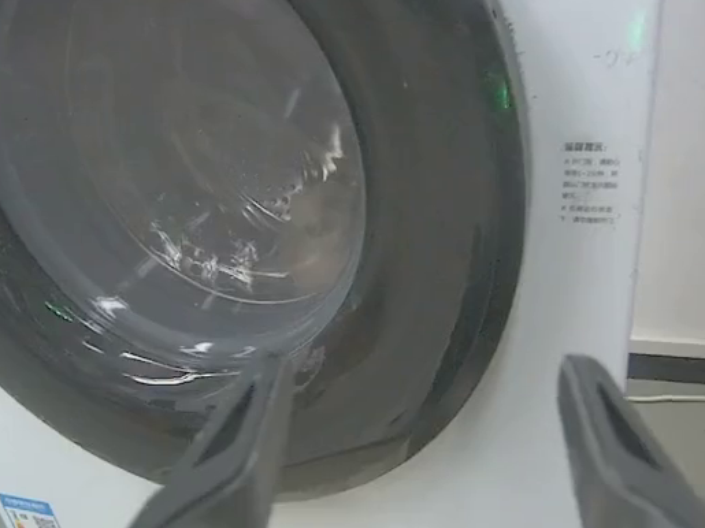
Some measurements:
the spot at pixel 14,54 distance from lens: 49 centimetres.
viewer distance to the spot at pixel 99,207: 55 centimetres.
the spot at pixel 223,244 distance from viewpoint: 52 centimetres.
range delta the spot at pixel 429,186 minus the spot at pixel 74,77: -14 centimetres.
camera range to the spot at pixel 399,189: 37 centimetres.
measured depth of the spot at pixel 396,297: 39 centimetres.
